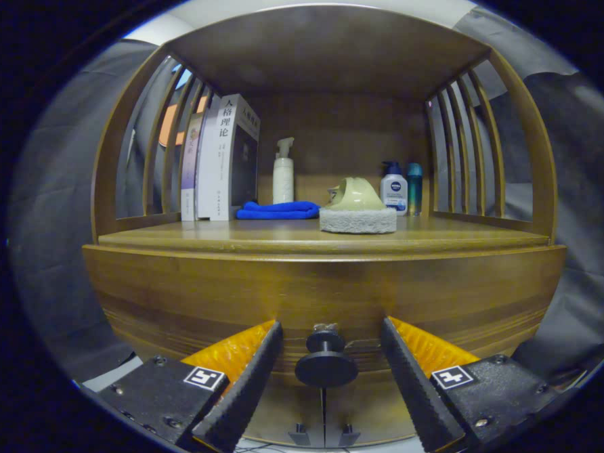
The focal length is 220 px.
### Need the camera-distance difference: the spot at (445,139) minus the spot at (332,321).
(A) 210 mm
(B) 369 mm
A

### Need the camera-distance difference: the spot at (154,303) minus the spot at (450,255).
(A) 145 mm
(B) 80 mm
(C) 44 mm
(D) 24 mm
D

### How far away does the spot at (391,277) sit from the point where this was shot?
(A) 38 mm
(B) 131 mm
(C) 71 mm
B

### distance camera the spot at (246,249)
(A) 150 mm
(B) 95 mm
A

### Please compute the straight-line distance between the spot at (445,139) and the spot at (512,246).
(A) 163 mm
(B) 78 mm
(C) 340 mm
C

### the camera and the spot at (512,246) more than 300 mm apart?
(A) No
(B) Yes
A

